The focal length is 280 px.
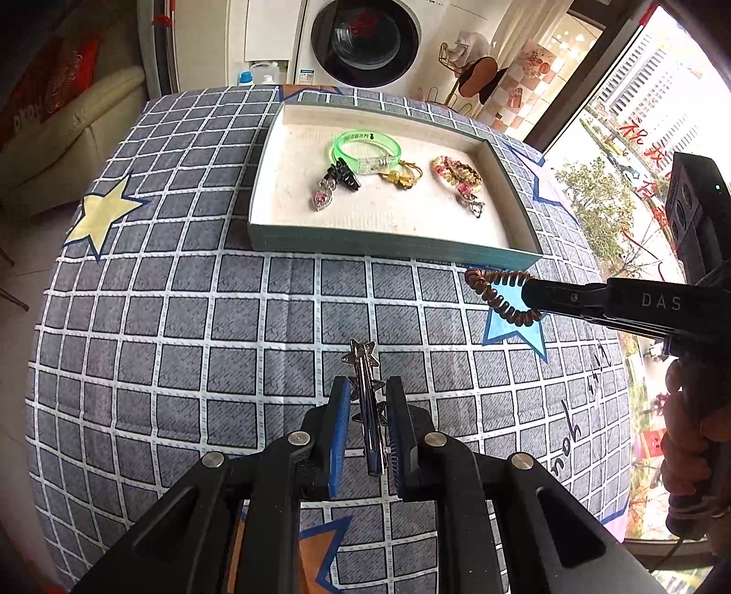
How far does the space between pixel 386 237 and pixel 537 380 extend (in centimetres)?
20.0

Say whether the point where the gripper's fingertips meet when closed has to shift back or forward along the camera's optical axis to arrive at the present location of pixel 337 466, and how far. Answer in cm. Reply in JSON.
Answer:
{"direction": "back", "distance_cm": 5.6}

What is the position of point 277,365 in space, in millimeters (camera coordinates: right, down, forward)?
(-65, 37, 191)

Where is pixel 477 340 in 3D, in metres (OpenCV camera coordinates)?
(0.097, 0.025, 0.239)

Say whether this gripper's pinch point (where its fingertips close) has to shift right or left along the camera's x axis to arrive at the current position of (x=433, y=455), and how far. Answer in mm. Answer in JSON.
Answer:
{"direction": "right", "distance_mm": 20}

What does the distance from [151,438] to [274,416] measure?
4.01 inches

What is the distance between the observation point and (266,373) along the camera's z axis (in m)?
0.186

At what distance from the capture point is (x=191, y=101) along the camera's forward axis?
0.283 metres

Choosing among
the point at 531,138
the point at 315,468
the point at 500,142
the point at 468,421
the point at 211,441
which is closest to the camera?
the point at 315,468

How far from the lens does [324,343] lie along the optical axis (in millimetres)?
206

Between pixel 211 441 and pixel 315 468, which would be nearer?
pixel 315 468

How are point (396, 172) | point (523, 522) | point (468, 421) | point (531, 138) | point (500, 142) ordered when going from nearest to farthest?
point (523, 522)
point (468, 421)
point (396, 172)
point (500, 142)
point (531, 138)

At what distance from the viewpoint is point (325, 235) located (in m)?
0.209

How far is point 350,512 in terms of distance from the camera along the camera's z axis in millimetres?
163

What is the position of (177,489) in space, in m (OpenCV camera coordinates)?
(-0.051, 0.047, 0.051)

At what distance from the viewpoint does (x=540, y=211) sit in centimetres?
34.6

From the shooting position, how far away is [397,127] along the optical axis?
31.6cm

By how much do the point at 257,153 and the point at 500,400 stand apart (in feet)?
1.165

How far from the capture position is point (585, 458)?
220 millimetres

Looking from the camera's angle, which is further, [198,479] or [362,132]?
[362,132]

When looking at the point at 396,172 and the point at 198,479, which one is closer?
the point at 198,479

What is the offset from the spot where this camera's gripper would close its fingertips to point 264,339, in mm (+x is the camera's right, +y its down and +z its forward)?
(-76, -15, 65)

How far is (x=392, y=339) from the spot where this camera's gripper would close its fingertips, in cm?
9.2

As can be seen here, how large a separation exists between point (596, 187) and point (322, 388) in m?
2.290

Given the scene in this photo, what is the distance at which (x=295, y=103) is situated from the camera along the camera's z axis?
26.8 centimetres

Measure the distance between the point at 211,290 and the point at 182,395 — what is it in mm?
85

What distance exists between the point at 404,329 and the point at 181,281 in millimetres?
189
